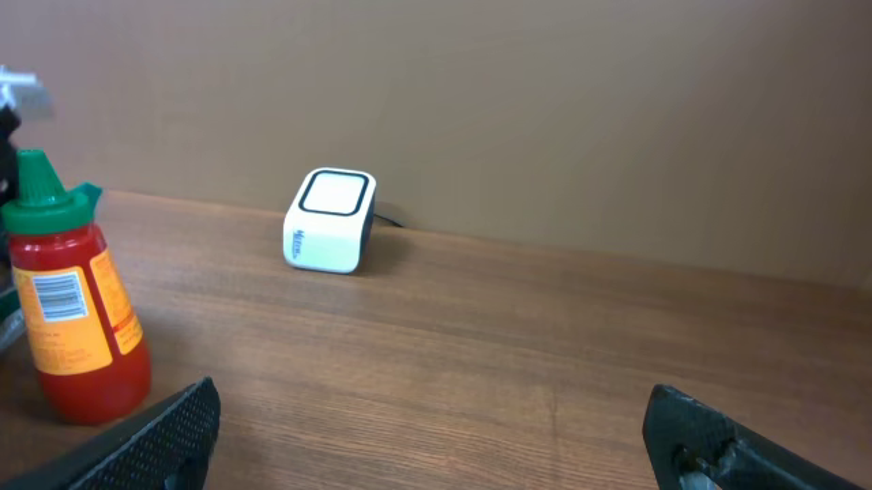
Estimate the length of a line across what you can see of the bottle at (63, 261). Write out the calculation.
Actual span ~ 17.7 cm
Edges: (30, 149), (110, 420)
Span in the image = sqrt((110 - 30)**2 + (420 - 149)**2) = 283 px
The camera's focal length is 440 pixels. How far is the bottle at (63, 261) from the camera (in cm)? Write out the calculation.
Depth = focal length * actual span / span in the image = 440 * 17.7 / 283 = 27.5 cm
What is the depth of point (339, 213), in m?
0.507
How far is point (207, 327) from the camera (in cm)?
40.0
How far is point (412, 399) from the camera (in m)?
0.344
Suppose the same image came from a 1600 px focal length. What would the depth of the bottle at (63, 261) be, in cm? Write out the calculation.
Depth = focal length * actual span / span in the image = 1600 * 17.7 / 283 = 100.1 cm
